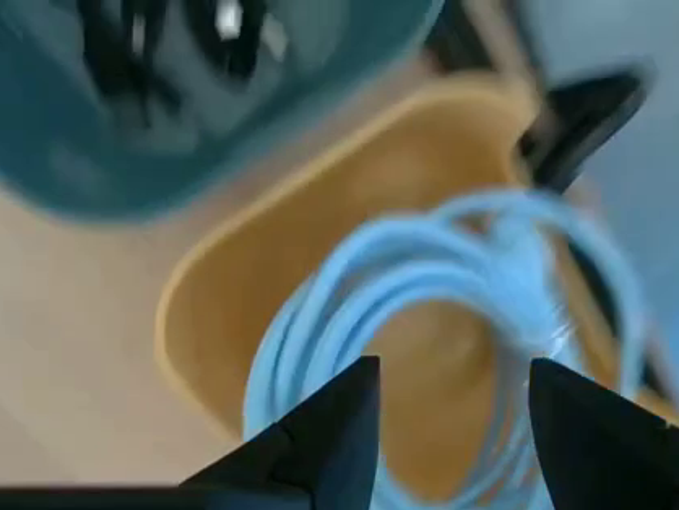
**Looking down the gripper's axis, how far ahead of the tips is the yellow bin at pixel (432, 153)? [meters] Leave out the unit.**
0.128

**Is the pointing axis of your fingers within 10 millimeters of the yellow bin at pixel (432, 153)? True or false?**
False.

